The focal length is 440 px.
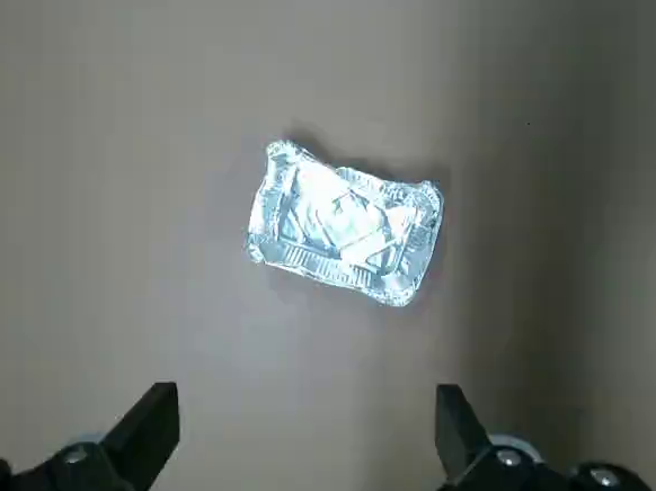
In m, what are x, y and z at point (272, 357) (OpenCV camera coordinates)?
(-0.079, 0.158, 0.616)

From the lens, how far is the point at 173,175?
1.940 feet

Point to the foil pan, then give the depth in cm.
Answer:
(345, 223), 56.3 cm

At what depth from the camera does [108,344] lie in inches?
25.02

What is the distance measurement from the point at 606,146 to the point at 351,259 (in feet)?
1.140

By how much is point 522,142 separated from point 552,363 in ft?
0.970

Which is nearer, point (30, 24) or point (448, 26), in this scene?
point (448, 26)

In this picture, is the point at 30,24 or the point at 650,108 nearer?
the point at 650,108

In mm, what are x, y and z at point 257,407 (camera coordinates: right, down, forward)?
(-102, 233, 629)

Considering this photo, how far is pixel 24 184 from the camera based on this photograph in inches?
24.05

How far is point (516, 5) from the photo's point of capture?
20.57 inches

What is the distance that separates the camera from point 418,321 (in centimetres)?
58.8

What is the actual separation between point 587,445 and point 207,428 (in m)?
0.537

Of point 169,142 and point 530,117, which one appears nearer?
point 530,117

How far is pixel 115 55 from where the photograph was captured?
22.63 inches

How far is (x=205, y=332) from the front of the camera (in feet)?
2.032

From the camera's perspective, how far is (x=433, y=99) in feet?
1.796

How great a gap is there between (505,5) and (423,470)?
24.61 inches
